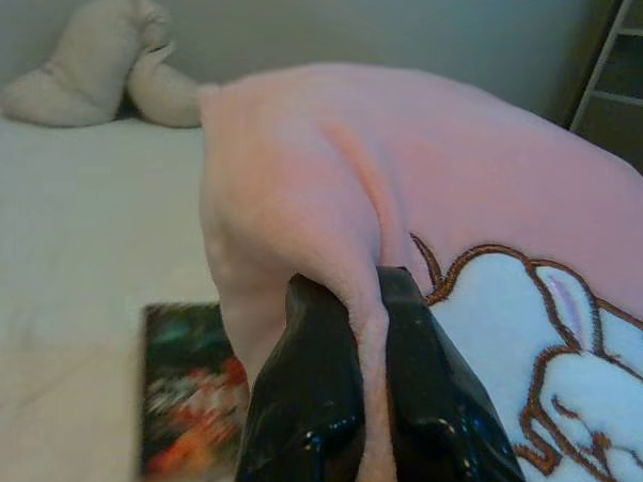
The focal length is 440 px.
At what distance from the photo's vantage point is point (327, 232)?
8.0 centimetres

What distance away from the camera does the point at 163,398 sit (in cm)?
32.6

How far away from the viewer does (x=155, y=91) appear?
101.0 cm

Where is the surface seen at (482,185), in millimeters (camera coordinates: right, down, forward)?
(54, -19, 147)

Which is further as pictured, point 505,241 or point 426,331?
point 505,241

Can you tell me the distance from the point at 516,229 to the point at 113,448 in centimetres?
29.7

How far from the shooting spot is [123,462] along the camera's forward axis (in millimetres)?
290

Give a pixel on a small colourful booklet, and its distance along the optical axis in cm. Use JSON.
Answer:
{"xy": [188, 400], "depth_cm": 32.8}

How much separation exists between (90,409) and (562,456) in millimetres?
328

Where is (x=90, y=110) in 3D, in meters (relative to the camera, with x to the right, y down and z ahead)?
(-0.527, -0.297, 0.994)

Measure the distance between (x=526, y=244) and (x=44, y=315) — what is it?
423mm

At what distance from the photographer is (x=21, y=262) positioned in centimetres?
47.4

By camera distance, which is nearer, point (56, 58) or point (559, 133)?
point (559, 133)

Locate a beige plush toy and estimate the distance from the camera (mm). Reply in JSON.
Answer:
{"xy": [113, 57], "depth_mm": 985}

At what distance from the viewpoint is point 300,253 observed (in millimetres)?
80

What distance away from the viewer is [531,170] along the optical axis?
160 mm

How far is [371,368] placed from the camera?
64 mm

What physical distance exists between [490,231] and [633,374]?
0.053m

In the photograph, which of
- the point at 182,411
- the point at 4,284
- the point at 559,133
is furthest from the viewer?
the point at 4,284
